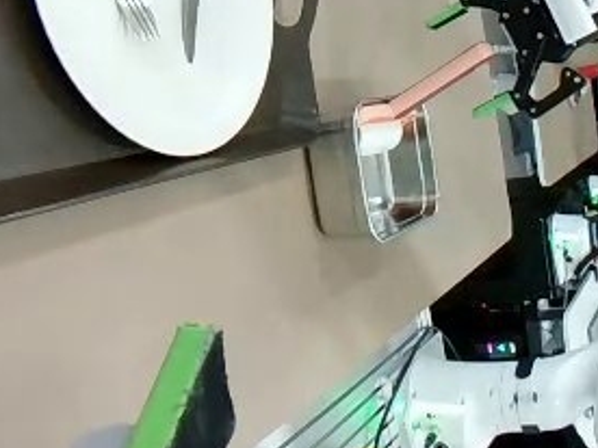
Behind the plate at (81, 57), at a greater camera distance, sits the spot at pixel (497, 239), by 75 cm.
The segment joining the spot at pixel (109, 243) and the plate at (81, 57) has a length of 11 cm.
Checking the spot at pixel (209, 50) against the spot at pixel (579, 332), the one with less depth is the spot at pixel (209, 50).
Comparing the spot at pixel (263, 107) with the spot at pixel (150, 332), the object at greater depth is the spot at pixel (263, 107).
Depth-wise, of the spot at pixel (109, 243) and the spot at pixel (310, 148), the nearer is the spot at pixel (109, 243).
